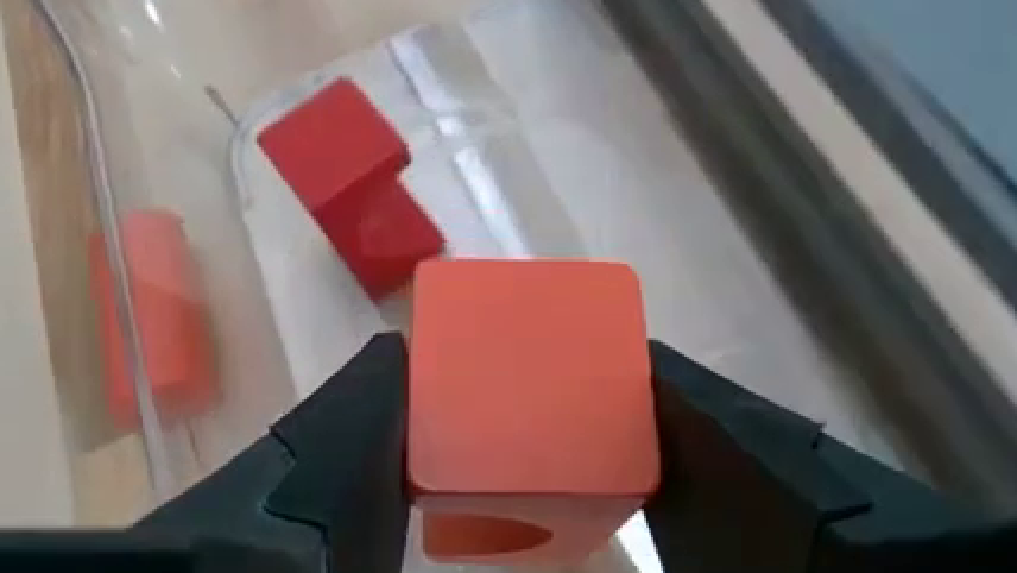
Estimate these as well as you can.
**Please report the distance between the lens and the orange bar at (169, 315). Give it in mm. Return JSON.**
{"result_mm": 232}

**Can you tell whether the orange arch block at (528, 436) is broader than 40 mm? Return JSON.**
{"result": false}

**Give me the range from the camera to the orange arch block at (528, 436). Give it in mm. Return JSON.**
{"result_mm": 91}

